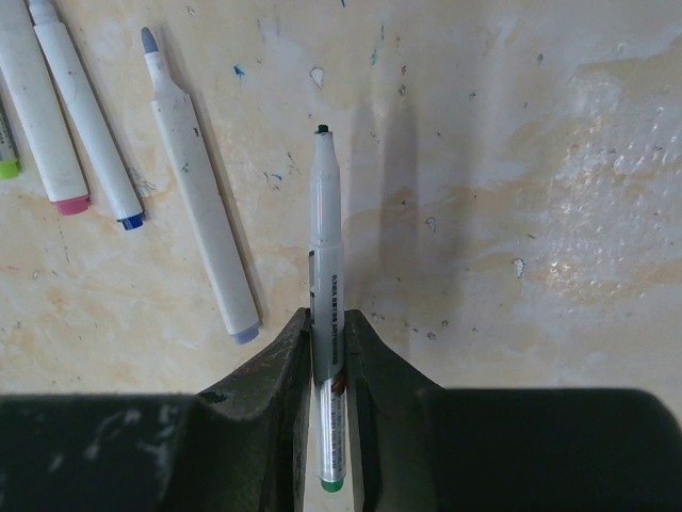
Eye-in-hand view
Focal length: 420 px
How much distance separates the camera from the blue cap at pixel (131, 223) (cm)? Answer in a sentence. Along the camera's viewing axis, the blue cap at pixel (131, 223) is 15.8 cm out.
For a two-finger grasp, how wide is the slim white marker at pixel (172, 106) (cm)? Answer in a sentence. In reality, the slim white marker at pixel (172, 106) is 1.2 cm wide.
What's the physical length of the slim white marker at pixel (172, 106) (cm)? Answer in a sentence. At its longest, the slim white marker at pixel (172, 106) measures roughly 11.2 cm.
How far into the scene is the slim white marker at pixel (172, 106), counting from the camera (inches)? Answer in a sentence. From where the picture was taken, the slim white marker at pixel (172, 106) is about 5.2 in away.
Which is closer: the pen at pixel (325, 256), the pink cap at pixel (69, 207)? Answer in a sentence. When the pen at pixel (325, 256) and the pink cap at pixel (69, 207) are compared by distance to the camera, the closer is the pen.
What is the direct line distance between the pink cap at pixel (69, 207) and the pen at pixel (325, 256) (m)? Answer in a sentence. distance from the pink cap at pixel (69, 207) to the pen at pixel (325, 256) is roughly 0.112 m
